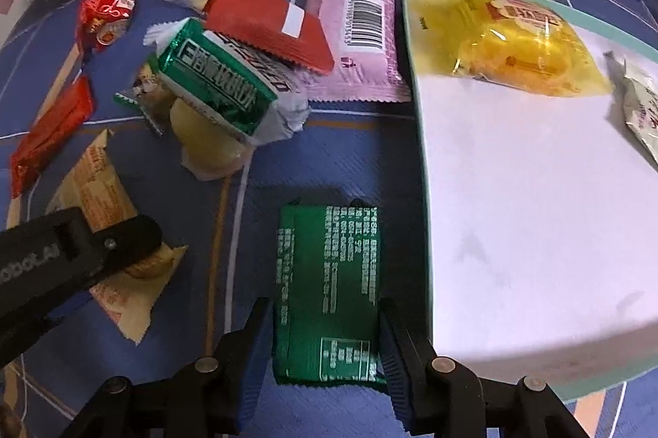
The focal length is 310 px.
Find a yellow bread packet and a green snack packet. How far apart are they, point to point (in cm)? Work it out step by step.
Yellow bread packet: at (514, 42), depth ≈ 11.0 cm
Green snack packet: at (327, 330), depth ≈ 10.0 cm
Offset across the image ≈ 15.1 cm
Depth offset = 11.0 - 10.0 = 1.0 cm
Straight-line distance = √(offset across the image² + depth offset²) = √(15.1² + 1.0²) = 15.1 cm
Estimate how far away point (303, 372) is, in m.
0.101
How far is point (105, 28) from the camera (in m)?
0.174
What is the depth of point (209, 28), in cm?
10.0
